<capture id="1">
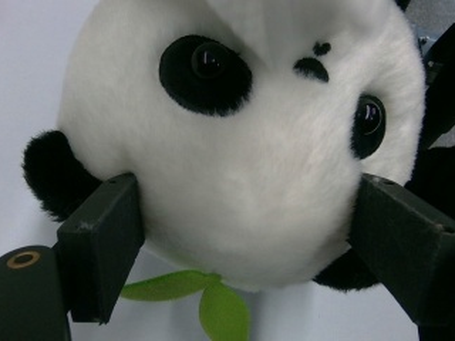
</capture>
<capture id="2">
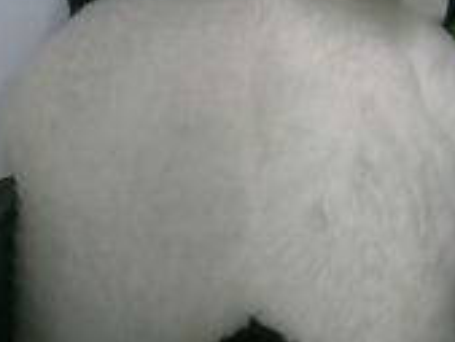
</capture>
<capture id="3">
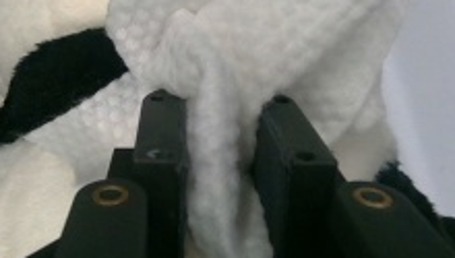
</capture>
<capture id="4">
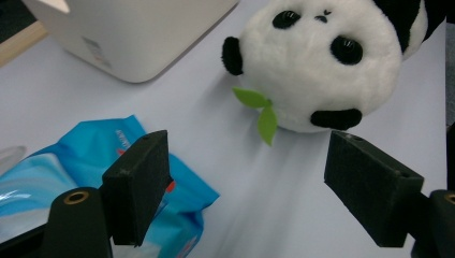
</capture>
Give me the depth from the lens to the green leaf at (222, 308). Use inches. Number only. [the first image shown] 4.2
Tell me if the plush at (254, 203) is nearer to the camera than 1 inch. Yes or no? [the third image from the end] No
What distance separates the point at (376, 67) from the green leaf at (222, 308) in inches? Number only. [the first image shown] 3.5
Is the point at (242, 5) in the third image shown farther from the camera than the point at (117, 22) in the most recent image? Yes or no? No
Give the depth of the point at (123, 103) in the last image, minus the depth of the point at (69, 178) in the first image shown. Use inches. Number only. 6.7
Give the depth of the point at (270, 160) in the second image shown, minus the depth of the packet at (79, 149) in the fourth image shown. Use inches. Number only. -3.4
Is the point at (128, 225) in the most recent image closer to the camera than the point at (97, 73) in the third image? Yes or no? Yes
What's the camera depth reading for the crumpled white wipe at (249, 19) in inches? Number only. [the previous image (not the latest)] 3.8
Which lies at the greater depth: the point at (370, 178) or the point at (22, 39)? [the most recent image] point at (22, 39)
